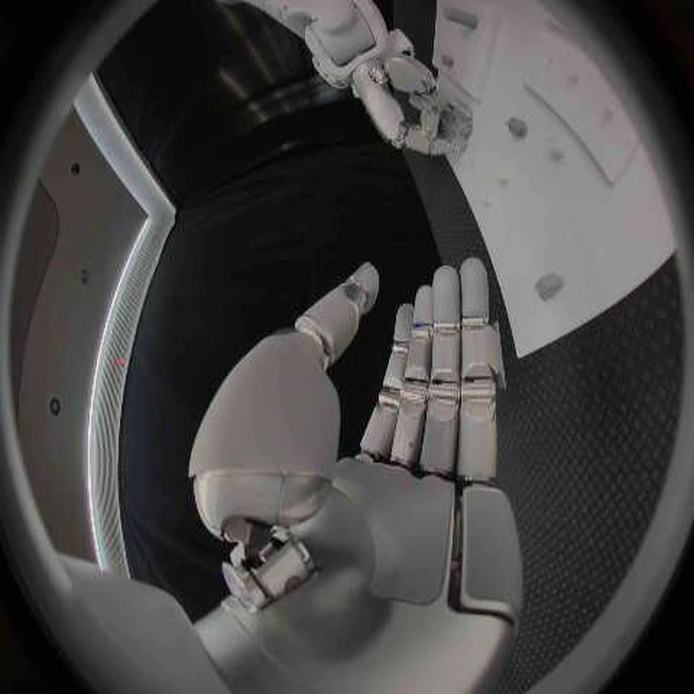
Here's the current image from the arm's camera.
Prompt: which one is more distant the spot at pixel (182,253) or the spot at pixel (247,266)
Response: The spot at pixel (182,253)

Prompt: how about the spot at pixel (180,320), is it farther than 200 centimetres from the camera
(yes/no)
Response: No

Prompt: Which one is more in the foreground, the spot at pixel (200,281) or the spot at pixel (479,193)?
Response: The spot at pixel (479,193)

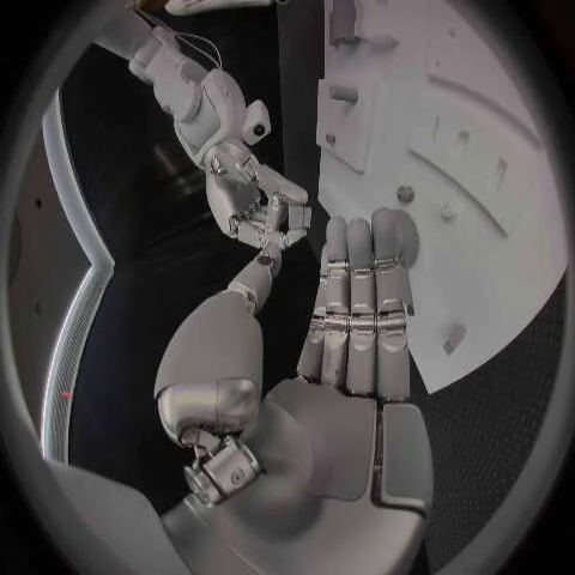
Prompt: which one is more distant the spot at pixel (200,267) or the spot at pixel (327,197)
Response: The spot at pixel (200,267)

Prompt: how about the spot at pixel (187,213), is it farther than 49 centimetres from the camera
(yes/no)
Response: Yes

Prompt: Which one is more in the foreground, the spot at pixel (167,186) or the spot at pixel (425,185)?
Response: The spot at pixel (425,185)

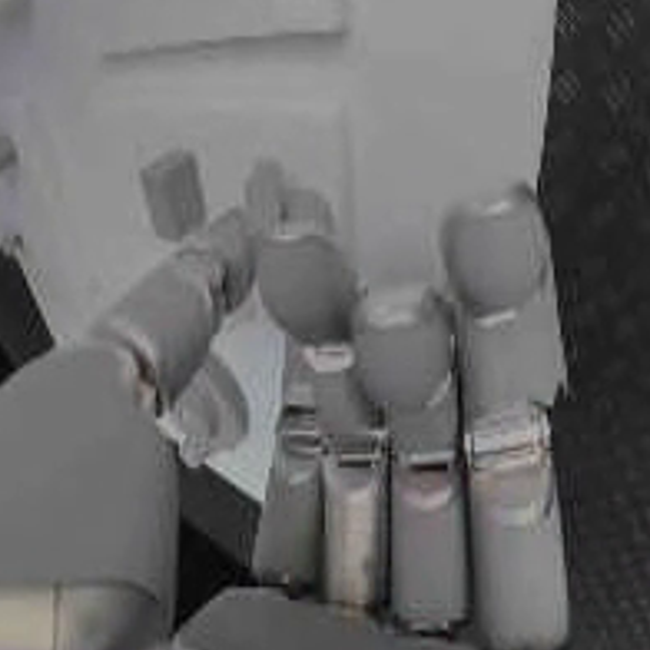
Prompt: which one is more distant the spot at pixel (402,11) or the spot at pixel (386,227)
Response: The spot at pixel (386,227)

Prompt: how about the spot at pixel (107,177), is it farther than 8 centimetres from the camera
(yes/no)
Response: Yes

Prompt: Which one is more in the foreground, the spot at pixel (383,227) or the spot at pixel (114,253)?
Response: The spot at pixel (383,227)

